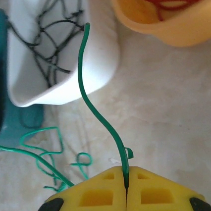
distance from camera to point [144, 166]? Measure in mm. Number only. 196
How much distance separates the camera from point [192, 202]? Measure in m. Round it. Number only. 0.06
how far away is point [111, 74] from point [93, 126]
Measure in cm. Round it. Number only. 7
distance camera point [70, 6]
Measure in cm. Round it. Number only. 32
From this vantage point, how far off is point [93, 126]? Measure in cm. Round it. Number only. 25
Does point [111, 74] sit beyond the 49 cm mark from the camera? No.
